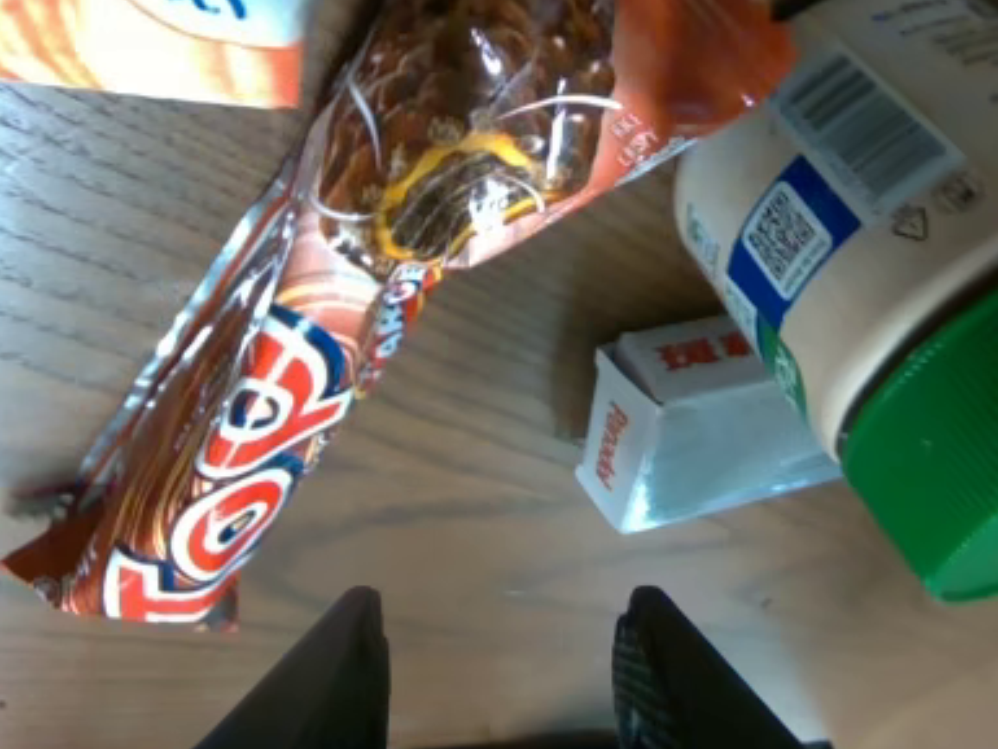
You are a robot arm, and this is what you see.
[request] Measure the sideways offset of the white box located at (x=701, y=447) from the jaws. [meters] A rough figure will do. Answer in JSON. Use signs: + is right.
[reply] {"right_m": 0.05}
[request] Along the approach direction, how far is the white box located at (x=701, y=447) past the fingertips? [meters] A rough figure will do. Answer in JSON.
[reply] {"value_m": 0.09}
